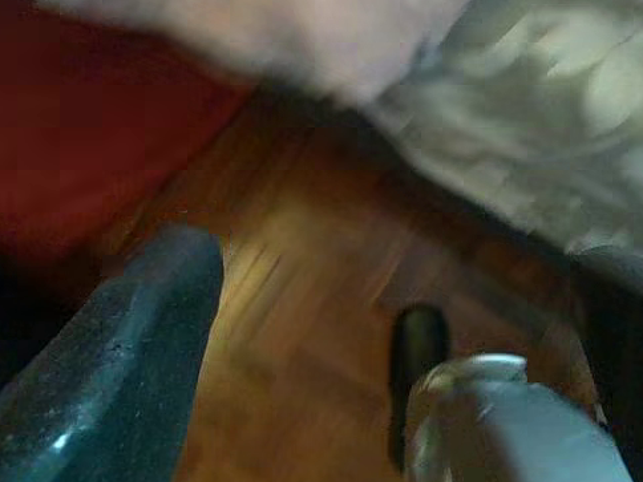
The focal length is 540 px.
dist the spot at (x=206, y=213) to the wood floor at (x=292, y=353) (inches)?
8.0
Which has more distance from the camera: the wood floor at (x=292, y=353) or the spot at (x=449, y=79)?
wood floor at (x=292, y=353)
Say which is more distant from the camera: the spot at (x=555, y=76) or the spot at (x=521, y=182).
spot at (x=521, y=182)
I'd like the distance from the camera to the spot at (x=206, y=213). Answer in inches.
26.2
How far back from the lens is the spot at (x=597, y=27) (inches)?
9.5
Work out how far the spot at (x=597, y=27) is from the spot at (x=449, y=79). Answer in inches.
3.2
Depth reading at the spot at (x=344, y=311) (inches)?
25.7
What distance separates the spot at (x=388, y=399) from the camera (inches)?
25.4
